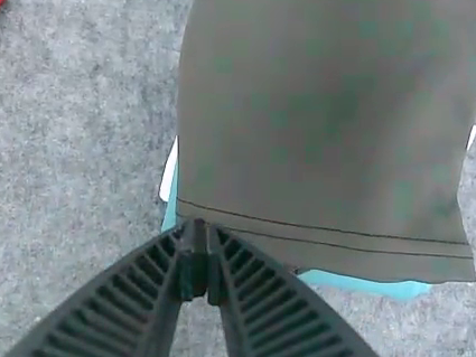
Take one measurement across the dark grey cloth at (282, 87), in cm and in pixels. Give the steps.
Real size ≈ 14.5 cm
Endpoints: (181, 68), (471, 125)
Size in pixels = √((471 − 181)² + (125 − 68)²) = 296 px
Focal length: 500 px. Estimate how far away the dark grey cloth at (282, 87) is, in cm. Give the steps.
Distance from the camera = focal length × real size / size in pixels = 500 × 14.5 / 296 = 24.5 cm
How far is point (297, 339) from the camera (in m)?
0.092
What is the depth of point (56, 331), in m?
0.089
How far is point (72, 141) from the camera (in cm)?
28.0
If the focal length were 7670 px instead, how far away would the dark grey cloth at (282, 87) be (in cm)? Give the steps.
Distance from the camera = focal length × real size / size in pixels = 7670 × 14.5 / 296 = 375.7 cm
